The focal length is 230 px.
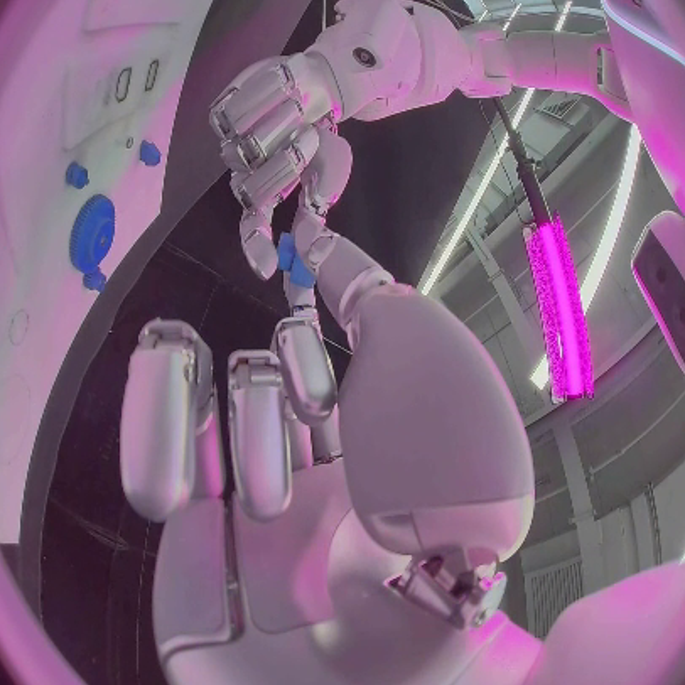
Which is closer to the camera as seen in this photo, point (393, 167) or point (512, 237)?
point (393, 167)

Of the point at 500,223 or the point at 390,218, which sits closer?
the point at 390,218

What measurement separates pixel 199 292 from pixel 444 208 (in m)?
1.26

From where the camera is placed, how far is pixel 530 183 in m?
0.42

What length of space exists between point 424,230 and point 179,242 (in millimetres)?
1172

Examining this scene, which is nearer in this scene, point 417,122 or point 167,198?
point 167,198

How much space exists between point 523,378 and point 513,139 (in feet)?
7.99

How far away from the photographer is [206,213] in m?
0.71

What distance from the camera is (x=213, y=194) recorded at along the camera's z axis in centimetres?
69.2

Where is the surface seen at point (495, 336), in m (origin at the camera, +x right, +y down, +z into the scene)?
(1.887, -0.039, 2.429)

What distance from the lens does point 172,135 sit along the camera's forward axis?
0.20 m

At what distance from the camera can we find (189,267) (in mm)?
745

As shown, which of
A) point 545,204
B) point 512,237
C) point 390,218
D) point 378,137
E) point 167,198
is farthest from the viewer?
point 512,237

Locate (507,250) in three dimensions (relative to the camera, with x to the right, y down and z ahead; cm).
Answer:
(203.7, -89.3, 226.9)

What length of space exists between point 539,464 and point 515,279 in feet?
5.50

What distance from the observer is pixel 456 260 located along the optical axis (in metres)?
2.87

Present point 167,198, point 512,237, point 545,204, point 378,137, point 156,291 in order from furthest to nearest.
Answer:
point 512,237 → point 378,137 → point 156,291 → point 545,204 → point 167,198

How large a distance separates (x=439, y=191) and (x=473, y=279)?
6.659 ft

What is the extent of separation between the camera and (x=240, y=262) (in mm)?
849

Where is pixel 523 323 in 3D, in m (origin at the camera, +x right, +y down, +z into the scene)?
(1.697, -0.125, 1.715)

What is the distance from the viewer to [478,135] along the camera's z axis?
36.82 inches

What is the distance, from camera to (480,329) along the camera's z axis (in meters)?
2.60

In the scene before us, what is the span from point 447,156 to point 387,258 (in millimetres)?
567
